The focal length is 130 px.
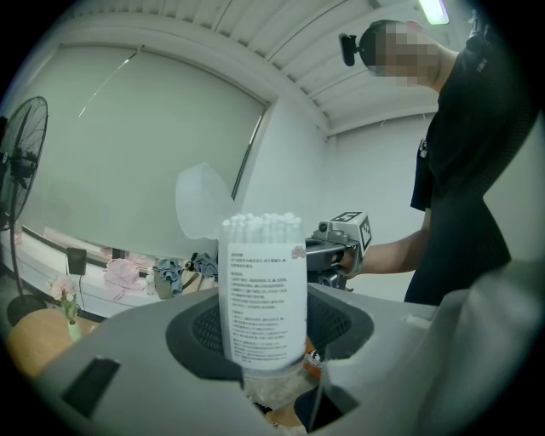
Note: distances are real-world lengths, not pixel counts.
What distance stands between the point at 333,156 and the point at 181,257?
90.92 inches

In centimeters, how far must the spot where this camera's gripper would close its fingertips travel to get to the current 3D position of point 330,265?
12.1

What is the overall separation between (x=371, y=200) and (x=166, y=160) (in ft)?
6.899

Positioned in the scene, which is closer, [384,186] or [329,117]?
[384,186]

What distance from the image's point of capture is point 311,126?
158.8cm

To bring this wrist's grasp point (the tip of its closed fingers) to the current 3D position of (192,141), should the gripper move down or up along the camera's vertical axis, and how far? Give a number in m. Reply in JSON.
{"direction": "up", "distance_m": 0.766}

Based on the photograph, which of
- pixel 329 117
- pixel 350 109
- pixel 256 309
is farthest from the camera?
pixel 329 117

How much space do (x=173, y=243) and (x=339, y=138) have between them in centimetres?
259.4

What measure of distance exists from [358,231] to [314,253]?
9.3 centimetres

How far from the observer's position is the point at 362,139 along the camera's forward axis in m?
1.440

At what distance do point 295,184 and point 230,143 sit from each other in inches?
32.80

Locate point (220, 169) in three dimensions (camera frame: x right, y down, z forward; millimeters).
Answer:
(-509, -489, 1184)

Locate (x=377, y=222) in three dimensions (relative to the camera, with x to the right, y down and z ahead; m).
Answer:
(1.125, 0.049, 1.147)

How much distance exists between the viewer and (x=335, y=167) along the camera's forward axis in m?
1.681

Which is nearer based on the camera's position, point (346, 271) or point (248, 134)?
point (346, 271)

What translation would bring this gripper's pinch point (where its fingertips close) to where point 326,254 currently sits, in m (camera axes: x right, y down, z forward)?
(0.074, 0.001, 0.073)

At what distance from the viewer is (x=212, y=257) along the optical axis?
121.8 cm

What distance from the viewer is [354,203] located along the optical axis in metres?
1.388

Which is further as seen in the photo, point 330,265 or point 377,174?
point 377,174

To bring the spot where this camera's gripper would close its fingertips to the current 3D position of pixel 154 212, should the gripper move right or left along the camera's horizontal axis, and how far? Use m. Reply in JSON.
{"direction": "left", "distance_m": 1.004}

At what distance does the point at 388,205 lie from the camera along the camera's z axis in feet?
3.586

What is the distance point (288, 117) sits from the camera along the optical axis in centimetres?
132.8

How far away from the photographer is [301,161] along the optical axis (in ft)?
4.843

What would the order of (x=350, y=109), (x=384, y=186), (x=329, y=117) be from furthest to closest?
(x=329, y=117), (x=350, y=109), (x=384, y=186)

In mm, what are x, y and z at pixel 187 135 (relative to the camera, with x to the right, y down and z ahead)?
(-782, -765, 946)

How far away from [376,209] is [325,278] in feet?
4.771

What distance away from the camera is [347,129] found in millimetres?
1561
